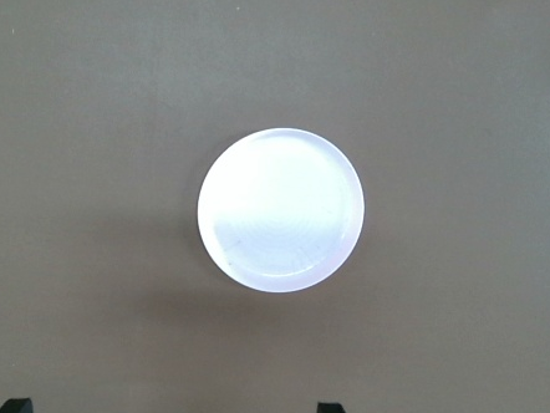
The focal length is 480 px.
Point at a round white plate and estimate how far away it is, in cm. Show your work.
Pixel: (280, 205)
Endpoints: (198, 210), (363, 210)
Span in the image = 363 - 198 = 165 px
Real span ~ 18.5 cm
Distance from the camera = focal length * real span / span in the image = 480 * 18.5 / 165 = 53.8 cm
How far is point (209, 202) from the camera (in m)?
0.537
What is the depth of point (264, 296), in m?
0.572
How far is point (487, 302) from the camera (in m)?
0.574
